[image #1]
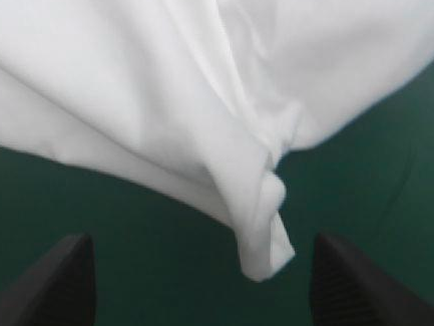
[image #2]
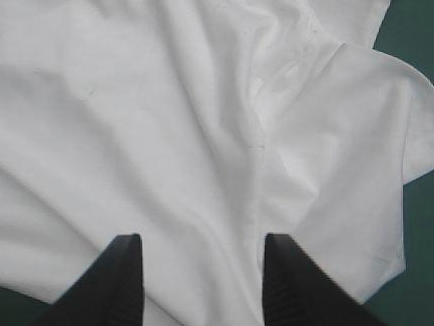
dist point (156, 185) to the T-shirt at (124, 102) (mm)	67
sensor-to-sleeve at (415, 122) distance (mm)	329
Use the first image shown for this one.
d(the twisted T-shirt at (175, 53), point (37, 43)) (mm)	52
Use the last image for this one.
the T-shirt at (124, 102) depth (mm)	360
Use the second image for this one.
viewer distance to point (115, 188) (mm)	352
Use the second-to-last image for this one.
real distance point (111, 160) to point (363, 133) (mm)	95
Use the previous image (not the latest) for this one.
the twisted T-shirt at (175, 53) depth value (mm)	172
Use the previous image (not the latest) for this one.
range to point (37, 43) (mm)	177
